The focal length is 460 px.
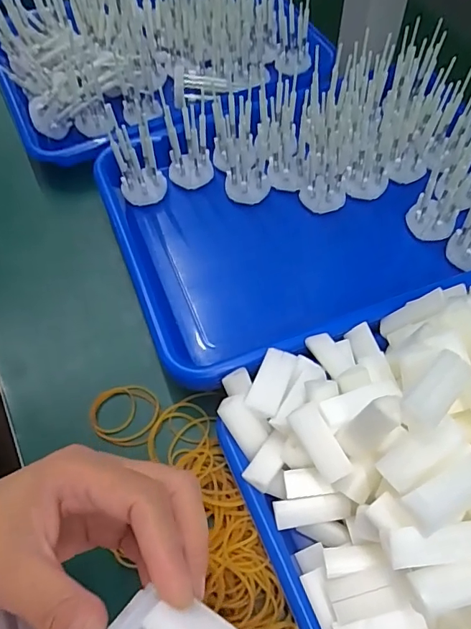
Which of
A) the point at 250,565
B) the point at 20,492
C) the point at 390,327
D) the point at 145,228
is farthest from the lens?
the point at 145,228

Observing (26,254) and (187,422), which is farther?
(26,254)

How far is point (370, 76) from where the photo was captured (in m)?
0.431

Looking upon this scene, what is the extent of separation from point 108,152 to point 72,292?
4.93 inches

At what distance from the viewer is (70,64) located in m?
0.507

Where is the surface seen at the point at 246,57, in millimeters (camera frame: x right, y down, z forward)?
(13, -270, 542)

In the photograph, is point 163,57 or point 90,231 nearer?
point 90,231

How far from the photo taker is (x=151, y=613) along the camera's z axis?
15.0cm

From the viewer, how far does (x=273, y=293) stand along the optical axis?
1.256 feet

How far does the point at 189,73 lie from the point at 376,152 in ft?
0.758

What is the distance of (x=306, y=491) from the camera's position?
0.875ft

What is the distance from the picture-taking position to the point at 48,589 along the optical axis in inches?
6.50

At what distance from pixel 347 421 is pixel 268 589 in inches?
4.35

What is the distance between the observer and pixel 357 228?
410mm

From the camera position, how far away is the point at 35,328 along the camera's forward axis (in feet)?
1.355

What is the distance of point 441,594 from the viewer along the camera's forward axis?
7.53 inches

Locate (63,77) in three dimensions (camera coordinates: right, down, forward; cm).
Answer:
(-16.7, -22.6, 49.8)

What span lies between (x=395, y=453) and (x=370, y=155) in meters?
0.278

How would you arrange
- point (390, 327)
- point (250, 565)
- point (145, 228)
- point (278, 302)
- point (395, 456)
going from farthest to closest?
1. point (145, 228)
2. point (278, 302)
3. point (390, 327)
4. point (250, 565)
5. point (395, 456)

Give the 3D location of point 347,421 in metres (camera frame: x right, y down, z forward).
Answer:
(0.061, 0.059, 0.245)

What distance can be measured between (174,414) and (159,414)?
11 millimetres

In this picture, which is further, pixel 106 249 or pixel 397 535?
pixel 106 249

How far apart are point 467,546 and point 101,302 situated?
0.324 metres
